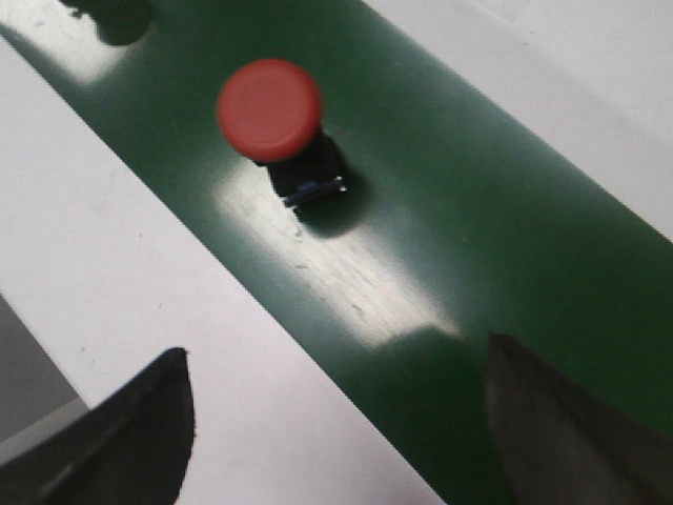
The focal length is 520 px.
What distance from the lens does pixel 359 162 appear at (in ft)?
0.833

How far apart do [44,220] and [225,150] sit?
16.7 centimetres

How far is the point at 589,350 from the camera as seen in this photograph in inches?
8.75

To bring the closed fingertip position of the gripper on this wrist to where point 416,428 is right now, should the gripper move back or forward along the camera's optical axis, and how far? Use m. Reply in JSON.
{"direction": "forward", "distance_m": 0.110}

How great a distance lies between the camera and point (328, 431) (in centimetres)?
30.0

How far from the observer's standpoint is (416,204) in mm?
246

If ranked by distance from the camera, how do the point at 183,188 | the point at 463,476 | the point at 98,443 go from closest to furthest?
the point at 98,443 → the point at 463,476 → the point at 183,188

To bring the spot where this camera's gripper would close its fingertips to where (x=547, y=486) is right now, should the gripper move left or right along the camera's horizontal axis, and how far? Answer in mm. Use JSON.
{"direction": "right", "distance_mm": 33}

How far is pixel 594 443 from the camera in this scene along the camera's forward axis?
0.072 metres

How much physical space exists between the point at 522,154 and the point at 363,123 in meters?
0.077

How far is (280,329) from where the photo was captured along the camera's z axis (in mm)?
315

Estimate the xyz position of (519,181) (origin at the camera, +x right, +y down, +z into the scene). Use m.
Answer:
(0.086, -0.027, 0.240)

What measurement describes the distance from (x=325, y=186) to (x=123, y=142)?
0.122 meters

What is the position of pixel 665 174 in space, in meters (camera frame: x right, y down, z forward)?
(0.188, -0.038, 0.296)

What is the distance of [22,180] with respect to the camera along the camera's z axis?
1.181 feet

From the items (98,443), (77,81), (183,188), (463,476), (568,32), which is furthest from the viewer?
(568,32)

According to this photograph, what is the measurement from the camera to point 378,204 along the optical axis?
0.815ft

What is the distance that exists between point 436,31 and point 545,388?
0.292m

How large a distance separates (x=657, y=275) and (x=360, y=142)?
144mm

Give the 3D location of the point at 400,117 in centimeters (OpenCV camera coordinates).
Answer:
(3.3, -6.1, 25.5)

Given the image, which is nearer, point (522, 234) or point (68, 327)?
point (522, 234)

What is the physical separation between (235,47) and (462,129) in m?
0.127

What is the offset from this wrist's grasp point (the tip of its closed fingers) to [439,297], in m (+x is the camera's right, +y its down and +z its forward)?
(0.045, -0.006, 0.120)

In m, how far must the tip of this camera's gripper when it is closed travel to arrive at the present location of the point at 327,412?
0.197

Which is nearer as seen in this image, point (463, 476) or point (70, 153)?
point (463, 476)

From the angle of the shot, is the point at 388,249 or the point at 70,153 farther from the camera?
the point at 70,153

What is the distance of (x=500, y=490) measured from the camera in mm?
217
